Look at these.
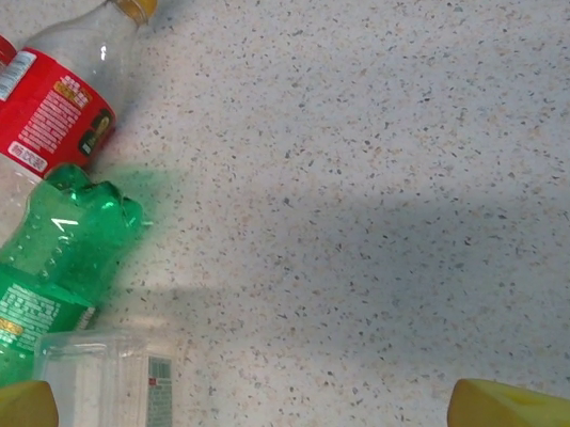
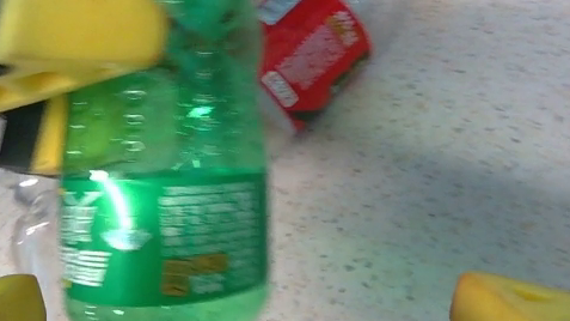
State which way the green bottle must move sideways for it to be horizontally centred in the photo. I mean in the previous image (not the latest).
right
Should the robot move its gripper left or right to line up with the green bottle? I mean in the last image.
left
